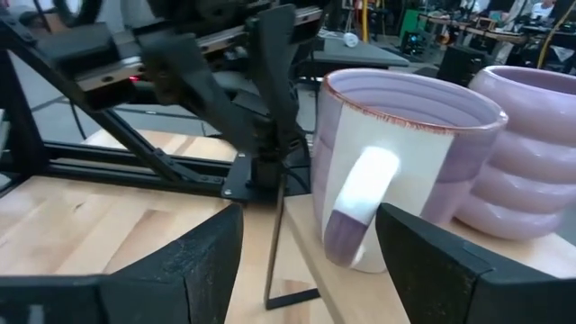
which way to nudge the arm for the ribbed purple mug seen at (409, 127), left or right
right

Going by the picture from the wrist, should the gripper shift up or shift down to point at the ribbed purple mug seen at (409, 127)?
up

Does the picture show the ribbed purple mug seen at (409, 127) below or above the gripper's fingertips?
above

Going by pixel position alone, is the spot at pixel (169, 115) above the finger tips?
yes

